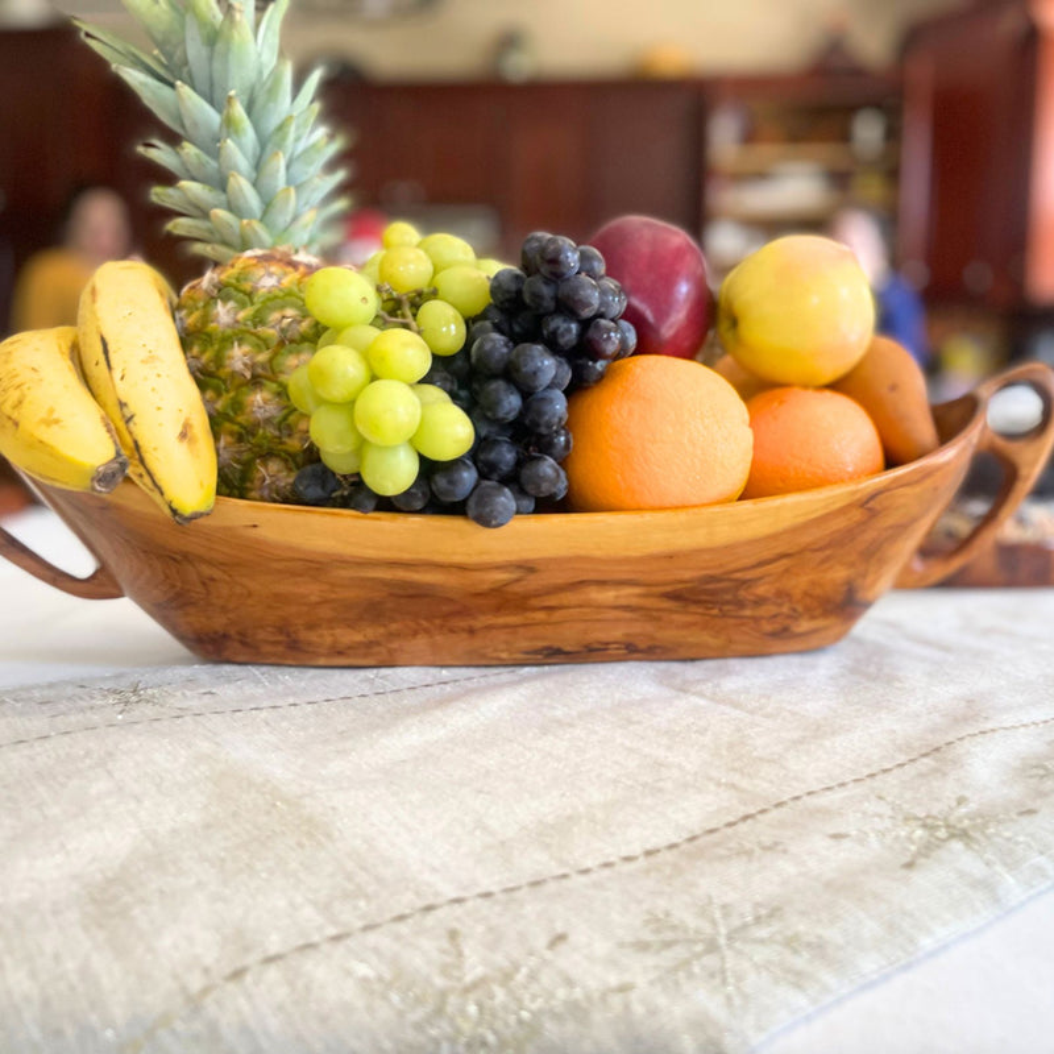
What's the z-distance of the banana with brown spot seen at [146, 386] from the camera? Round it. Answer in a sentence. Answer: Seen from the camera, the banana with brown spot seen at [146, 386] lies at a depth of 66 centimeters.
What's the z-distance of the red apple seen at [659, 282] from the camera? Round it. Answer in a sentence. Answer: Seen from the camera, the red apple seen at [659, 282] lies at a depth of 78 centimeters.
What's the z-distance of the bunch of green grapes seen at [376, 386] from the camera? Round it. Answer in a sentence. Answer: Seen from the camera, the bunch of green grapes seen at [376, 386] lies at a depth of 65 centimeters.
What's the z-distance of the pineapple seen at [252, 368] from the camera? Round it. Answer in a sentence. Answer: Seen from the camera, the pineapple seen at [252, 368] lies at a depth of 71 centimeters.
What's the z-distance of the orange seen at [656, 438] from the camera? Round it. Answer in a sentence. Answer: Seen from the camera, the orange seen at [656, 438] lies at a depth of 68 centimeters.
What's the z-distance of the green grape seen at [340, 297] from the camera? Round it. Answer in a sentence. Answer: Seen from the camera, the green grape seen at [340, 297] lies at a depth of 68 centimeters.
